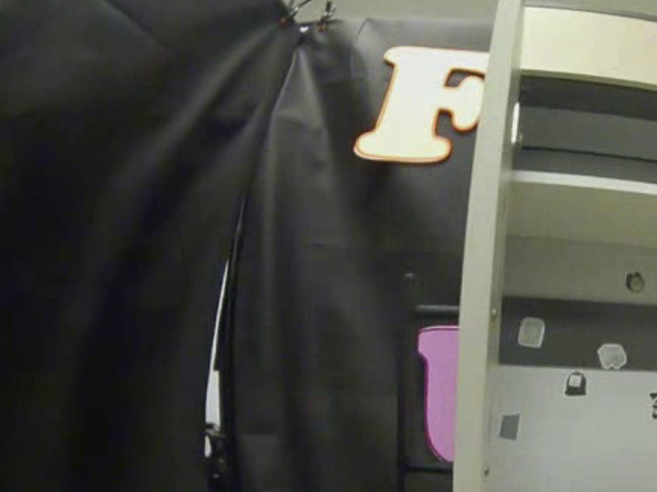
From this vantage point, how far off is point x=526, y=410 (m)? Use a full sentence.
The camera is separated from point x=526, y=410 by 0.650 m.

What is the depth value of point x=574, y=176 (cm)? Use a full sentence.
From the viewpoint of this photo, point x=574, y=176 is 49.9 cm away.

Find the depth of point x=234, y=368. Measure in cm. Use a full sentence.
Point x=234, y=368 lies at roughly 83.5 cm from the camera.

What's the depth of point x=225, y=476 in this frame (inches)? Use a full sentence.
Seen from the camera, point x=225, y=476 lies at a depth of 31.2 in.

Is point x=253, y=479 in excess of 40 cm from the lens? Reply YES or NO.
YES

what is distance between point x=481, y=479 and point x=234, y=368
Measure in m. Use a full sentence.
The real-world distance between point x=481, y=479 and point x=234, y=368 is approximately 0.690 m.

